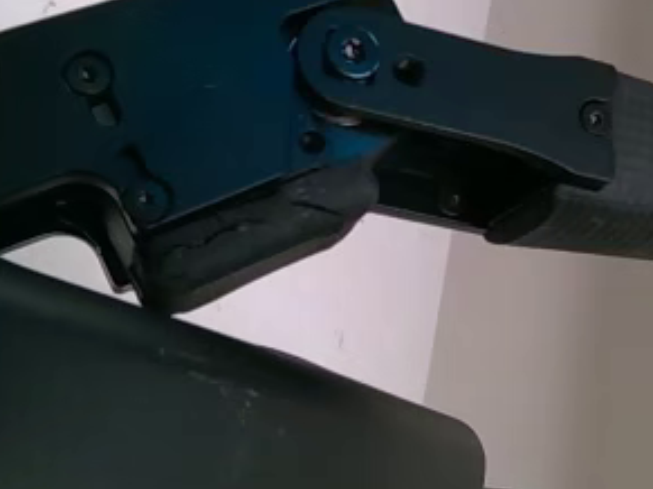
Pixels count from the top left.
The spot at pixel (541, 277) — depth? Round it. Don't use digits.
sixty-four centimetres

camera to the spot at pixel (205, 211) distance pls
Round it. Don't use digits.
eight centimetres

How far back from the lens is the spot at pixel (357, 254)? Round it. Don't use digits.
fifty-two centimetres

